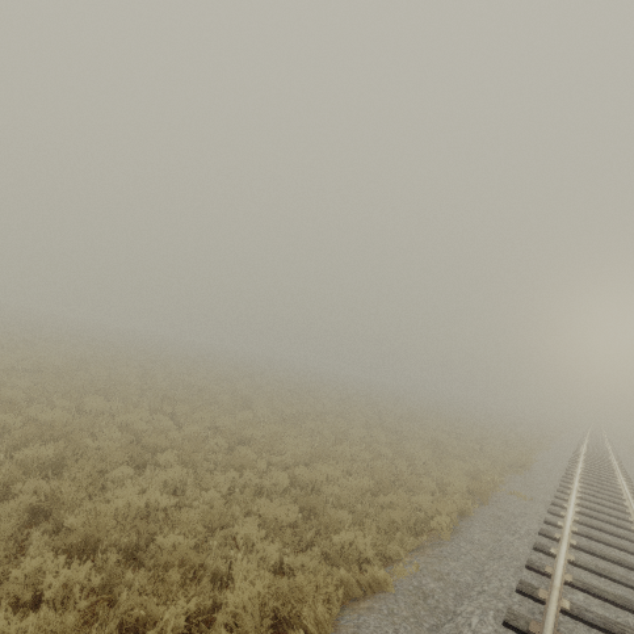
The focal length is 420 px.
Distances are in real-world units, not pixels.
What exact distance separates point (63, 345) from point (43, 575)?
23091 millimetres

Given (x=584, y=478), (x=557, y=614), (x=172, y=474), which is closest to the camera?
(x=557, y=614)

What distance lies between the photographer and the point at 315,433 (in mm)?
15648

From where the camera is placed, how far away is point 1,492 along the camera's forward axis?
640cm

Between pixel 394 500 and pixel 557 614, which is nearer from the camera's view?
pixel 557 614

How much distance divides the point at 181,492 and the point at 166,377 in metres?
14.9

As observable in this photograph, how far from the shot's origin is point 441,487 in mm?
12399

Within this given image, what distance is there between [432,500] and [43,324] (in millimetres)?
34337

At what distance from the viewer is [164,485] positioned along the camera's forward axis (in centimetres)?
848

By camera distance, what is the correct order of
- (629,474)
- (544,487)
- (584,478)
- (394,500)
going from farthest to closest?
1. (629,474)
2. (584,478)
3. (544,487)
4. (394,500)

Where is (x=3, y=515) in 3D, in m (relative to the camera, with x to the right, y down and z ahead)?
(-4.32, 2.77, 5.77)

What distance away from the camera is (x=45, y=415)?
33.3ft

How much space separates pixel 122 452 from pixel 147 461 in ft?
2.73

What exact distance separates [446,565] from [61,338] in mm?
29268

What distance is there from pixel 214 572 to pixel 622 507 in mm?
13207

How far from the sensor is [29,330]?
1133 inches

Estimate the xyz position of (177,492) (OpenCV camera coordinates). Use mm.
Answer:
(-2688, 3460, 8040)

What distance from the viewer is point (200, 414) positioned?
13715 mm

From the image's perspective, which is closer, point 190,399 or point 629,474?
point 190,399

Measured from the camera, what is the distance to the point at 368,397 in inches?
1305
